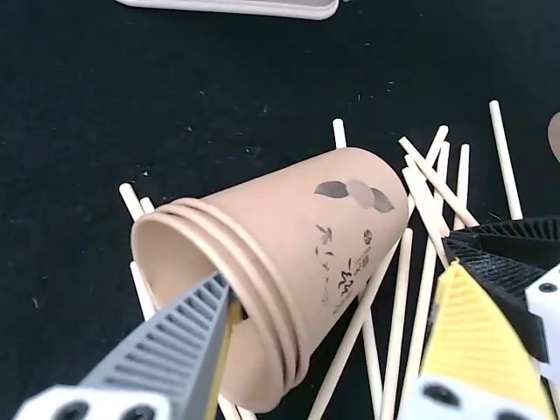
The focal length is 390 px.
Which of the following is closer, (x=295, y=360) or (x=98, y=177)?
(x=295, y=360)

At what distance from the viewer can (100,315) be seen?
0.173 metres

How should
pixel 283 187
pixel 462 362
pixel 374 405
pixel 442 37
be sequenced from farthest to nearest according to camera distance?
1. pixel 442 37
2. pixel 374 405
3. pixel 283 187
4. pixel 462 362

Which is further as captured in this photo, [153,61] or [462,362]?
[153,61]

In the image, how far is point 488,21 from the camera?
1.012ft

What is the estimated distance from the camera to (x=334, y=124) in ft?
0.780

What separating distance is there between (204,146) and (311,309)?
0.408ft

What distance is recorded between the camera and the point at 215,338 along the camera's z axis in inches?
3.81

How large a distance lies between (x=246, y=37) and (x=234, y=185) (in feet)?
0.335

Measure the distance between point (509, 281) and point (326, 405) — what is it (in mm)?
96

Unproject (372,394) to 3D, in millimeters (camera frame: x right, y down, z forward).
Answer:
(44, 88, 188)

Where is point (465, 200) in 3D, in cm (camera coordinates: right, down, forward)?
(11.0, -0.5, 23.5)

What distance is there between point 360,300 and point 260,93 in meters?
0.131

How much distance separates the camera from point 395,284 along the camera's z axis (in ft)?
0.683

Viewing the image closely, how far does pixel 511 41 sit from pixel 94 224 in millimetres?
323

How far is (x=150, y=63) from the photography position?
225 mm

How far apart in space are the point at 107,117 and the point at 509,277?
0.203 meters

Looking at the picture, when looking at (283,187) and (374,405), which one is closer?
(283,187)

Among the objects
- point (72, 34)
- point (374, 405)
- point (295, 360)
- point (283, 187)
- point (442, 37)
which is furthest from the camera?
point (442, 37)

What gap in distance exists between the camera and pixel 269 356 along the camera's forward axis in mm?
111

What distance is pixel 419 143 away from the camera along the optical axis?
0.817 ft

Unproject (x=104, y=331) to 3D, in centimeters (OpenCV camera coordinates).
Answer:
(-7.5, 5.3, 17.1)

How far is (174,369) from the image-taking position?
3.30 inches
